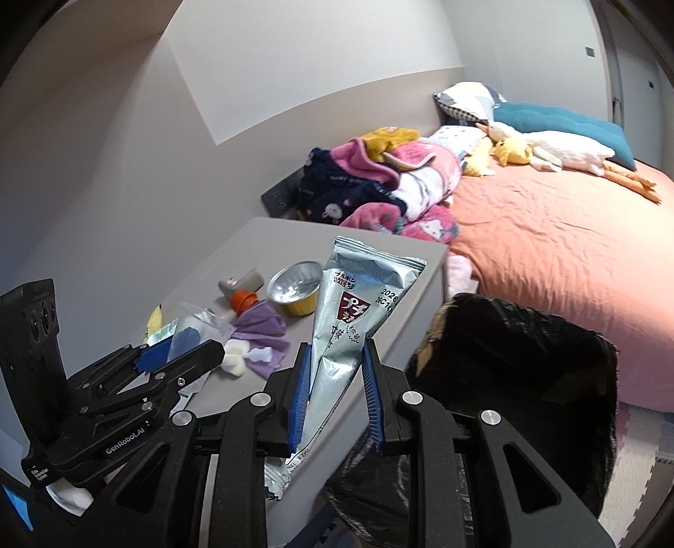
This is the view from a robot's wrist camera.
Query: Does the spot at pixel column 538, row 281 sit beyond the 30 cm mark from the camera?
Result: Yes.
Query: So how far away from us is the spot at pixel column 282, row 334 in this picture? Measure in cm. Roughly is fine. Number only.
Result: 33
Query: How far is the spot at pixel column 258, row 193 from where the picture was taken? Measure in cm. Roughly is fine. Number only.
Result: 65
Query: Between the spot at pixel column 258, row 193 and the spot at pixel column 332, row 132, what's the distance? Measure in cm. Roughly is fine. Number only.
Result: 35
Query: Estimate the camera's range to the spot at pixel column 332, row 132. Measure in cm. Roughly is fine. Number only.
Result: 79
